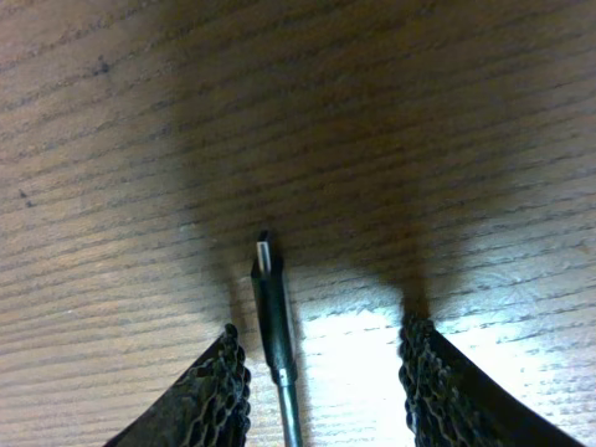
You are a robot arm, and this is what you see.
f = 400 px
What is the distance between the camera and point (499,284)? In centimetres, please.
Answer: 8.4 centimetres.
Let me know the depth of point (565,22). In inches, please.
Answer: 2.5 inches.
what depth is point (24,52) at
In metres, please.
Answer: 0.080 metres.
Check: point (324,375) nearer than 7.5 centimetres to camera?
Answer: No.
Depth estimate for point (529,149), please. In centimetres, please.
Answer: 7.2 centimetres.
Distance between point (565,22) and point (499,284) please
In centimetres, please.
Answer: 5.0 centimetres.
